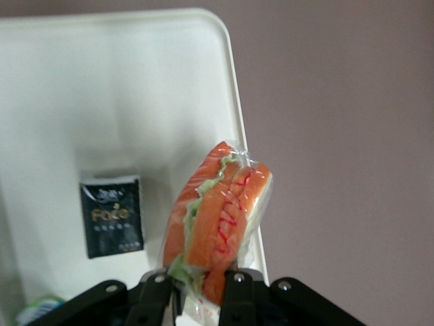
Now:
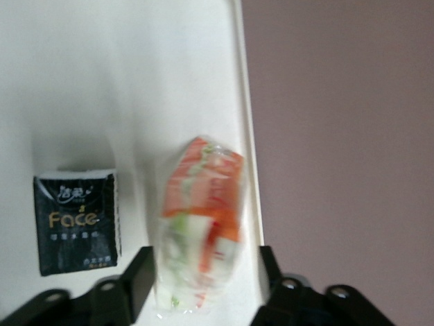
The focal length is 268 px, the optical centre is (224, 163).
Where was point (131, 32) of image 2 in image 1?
[145, 66]
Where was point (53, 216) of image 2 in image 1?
[94, 212]
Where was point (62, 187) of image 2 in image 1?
[100, 190]
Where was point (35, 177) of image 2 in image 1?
[81, 183]
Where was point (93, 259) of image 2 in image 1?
[126, 244]
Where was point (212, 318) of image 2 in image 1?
hidden
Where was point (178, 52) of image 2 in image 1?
[183, 79]
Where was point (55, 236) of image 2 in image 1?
[97, 227]
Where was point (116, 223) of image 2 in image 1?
[142, 216]
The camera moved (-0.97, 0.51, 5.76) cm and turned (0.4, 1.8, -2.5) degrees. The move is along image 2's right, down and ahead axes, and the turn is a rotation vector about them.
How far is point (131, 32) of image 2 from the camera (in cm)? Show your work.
Match in image 1: (145, 66)
Lens distortion: small
Corrected for the turn = (145, 66) rotated by (-0.4, -1.8, 2.5) degrees = (140, 64)
Shift in y = 64 - 32 = 32 px
Pixels from centre = 64 - 163 = -99 px
Depth = (focal length * move down - pixels from centre * move ahead) / shift = (268 * 0.51 - (-99) * 5.76) / 32 = (136.68 - (-570.24)) / 32 = 706.92 / 32 = 22.1 cm
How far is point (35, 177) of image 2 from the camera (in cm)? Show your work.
Match in image 1: (81, 183)
Lens distortion: small
Corrected for the turn = (81, 183) rotated by (-0.4, -1.8, 2.5) degrees = (69, 179)
Shift in x = 69 - 35 = 34 px
Pixels from centre = 69 - 224 = -155 px
Depth = (focal length * move right - pixels from centre * move ahead) / shift = (268 * (-0.97) - (-155) * 5.76) / 34 = (-259.96 - (-892.8)) / 34 = 632.84 / 34 = 18.6 cm
